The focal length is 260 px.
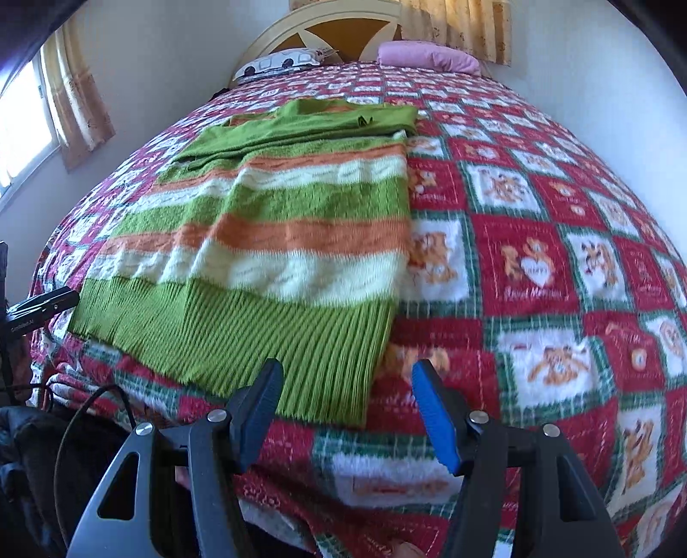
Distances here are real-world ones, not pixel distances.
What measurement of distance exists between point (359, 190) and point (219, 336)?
0.529 feet

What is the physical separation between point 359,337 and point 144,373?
6.39 inches

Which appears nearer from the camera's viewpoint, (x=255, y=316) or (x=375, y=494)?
(x=375, y=494)

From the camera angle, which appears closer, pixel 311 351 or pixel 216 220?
pixel 311 351

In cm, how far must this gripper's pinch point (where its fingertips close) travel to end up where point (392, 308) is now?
4.5

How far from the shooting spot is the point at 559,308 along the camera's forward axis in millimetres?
147

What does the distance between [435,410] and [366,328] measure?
0.233 feet

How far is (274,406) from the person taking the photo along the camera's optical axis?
3.82 inches

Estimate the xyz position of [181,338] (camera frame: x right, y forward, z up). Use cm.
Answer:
(-11.5, 15.7, -2.9)

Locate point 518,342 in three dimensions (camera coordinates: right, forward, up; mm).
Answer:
(112, 143, -30)

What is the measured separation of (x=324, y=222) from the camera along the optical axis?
0.653 ft

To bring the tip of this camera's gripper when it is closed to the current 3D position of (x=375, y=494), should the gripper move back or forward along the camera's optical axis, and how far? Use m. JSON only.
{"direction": "back", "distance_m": 0.022}

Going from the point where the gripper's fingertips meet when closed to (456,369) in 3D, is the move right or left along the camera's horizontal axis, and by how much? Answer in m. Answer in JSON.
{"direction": "right", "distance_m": 0.058}

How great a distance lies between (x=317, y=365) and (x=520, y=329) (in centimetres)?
13.1

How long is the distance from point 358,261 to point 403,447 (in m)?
0.12

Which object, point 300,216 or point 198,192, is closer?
point 300,216

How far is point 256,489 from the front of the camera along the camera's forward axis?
12.2 centimetres

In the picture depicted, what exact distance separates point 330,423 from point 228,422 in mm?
64

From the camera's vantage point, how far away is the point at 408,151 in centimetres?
26.4

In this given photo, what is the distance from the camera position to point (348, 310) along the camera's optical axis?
15.9 centimetres

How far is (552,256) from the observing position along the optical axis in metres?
0.17

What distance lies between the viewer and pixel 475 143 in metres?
0.29

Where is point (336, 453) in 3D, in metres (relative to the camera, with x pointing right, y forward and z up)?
(-0.005, 0.113, -0.076)

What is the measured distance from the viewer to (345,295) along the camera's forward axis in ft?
0.55

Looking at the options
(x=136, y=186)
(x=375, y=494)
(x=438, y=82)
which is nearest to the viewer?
(x=375, y=494)

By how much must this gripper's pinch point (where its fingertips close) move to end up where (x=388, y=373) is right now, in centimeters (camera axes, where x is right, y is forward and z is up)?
(2.1, 0.5, -0.4)

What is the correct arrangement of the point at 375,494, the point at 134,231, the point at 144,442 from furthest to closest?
1. the point at 134,231
2. the point at 375,494
3. the point at 144,442
